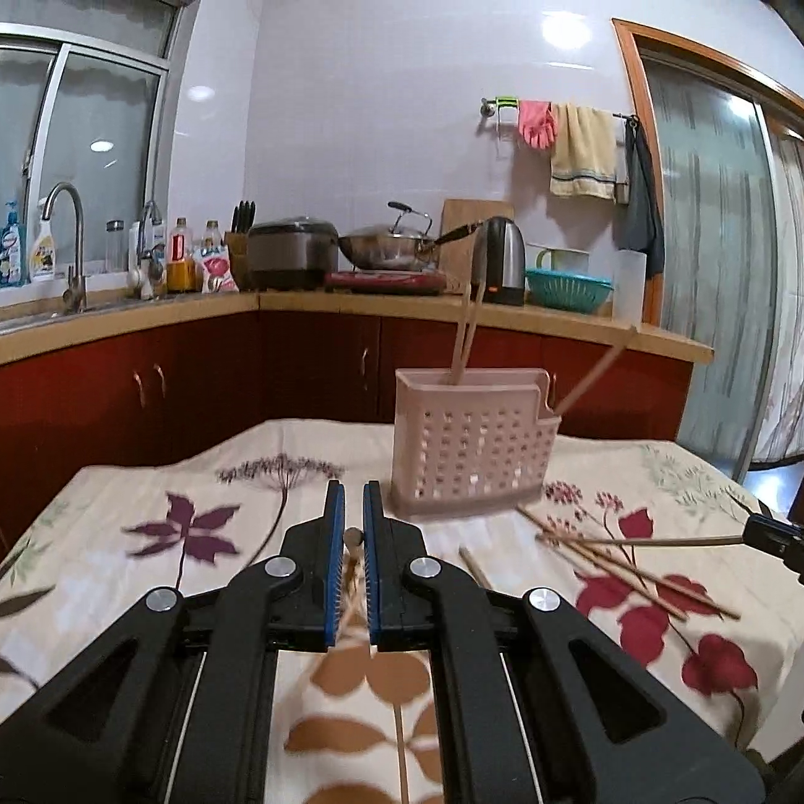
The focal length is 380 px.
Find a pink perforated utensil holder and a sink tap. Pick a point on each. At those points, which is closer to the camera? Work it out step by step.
Pink perforated utensil holder: pixel (475, 442), depth ≈ 35.6 cm
Sink tap: pixel (73, 297), depth ≈ 83.2 cm
Comparison: 35.6 < 83.2
Closer: pink perforated utensil holder
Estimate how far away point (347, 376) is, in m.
0.937
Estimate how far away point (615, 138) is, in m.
0.819
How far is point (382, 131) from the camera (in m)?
1.225
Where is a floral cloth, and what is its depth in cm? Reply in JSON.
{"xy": [355, 724], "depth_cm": 16.8}
